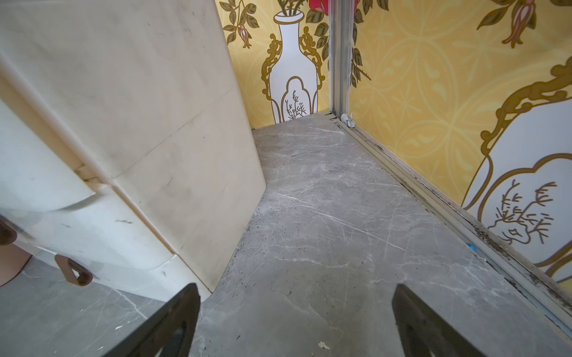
am i left of the brown handle at pixel [68, 265]
(1) No
(2) Yes
=> 1
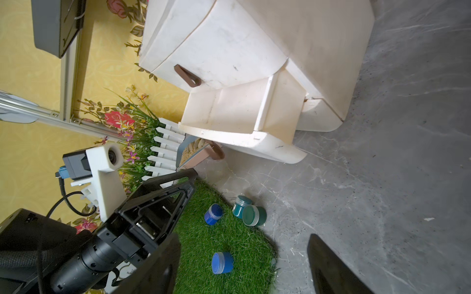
am i left of the brown handle at pixel [193, 81]
(1) No
(2) Yes
=> 1
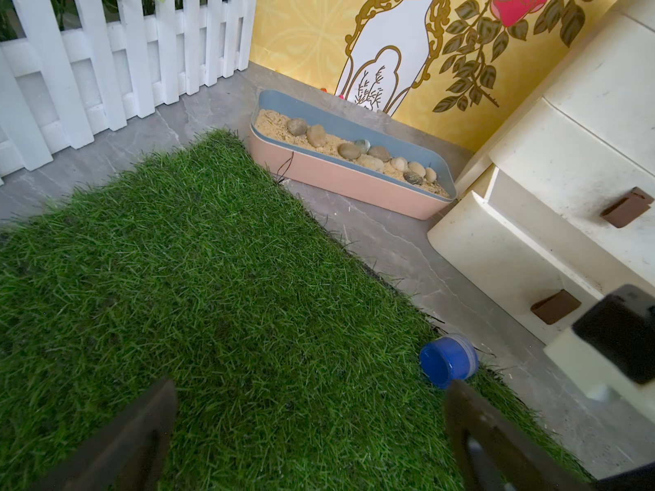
am i left of the brown handle at pixel [550, 309]
(1) Yes
(2) No
=> 1
